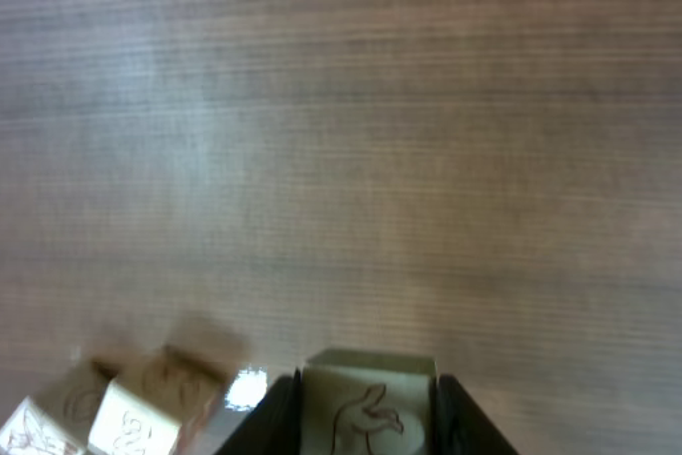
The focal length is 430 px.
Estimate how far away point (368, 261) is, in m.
0.154
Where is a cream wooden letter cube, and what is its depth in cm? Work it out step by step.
Position in the image: (41, 439)
Opposite edges: (30, 396), (87, 442)
Size in pixels = sqrt((87 - 30)^2 + (442 - 396)^2) = 73 px
Actual size: about 2.7 cm
Depth = focal length * actual size / size in pixels = 430 * 2.7 / 73 = 15.9 cm
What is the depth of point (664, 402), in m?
0.148
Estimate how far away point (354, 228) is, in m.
0.153
